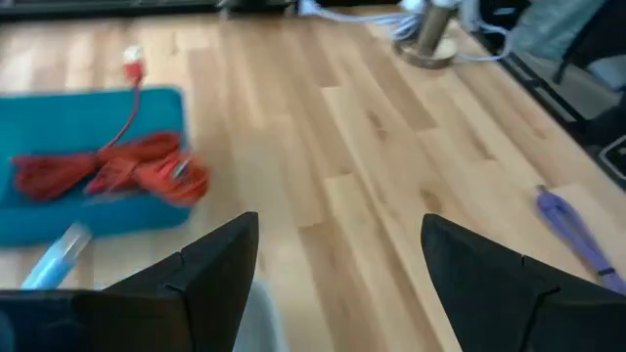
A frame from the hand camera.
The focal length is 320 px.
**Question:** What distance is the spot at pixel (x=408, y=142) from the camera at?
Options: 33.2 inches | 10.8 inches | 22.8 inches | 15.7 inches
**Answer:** 15.7 inches

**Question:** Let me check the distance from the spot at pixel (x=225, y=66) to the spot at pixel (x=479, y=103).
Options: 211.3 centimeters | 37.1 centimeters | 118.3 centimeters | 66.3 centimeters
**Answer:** 37.1 centimeters

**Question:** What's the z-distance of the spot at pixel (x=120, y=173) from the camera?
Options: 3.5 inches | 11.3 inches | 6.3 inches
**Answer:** 11.3 inches

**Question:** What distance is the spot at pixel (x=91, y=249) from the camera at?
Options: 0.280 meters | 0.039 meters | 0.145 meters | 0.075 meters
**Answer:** 0.280 meters

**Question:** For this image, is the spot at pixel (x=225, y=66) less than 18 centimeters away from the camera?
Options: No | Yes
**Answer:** No

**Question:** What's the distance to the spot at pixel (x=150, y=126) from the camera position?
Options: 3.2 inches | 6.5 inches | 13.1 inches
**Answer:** 13.1 inches

